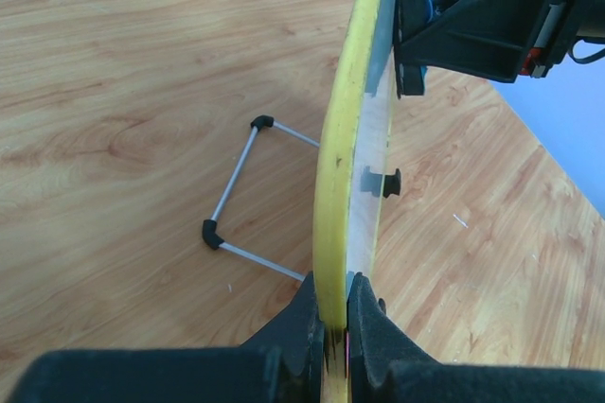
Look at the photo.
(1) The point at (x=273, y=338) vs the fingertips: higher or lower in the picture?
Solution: lower
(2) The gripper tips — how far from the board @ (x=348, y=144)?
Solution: approx 8.3 centimetres
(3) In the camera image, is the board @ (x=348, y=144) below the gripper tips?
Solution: no
